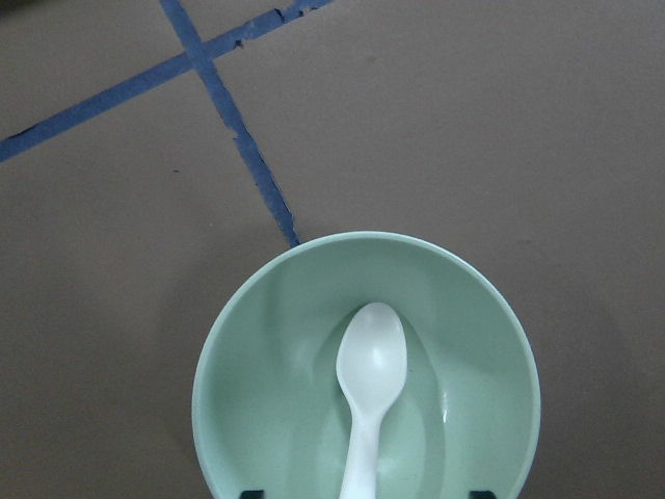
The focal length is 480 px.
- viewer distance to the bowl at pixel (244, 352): 21 cm
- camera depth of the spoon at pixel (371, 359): 23 cm
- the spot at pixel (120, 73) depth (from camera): 25 cm
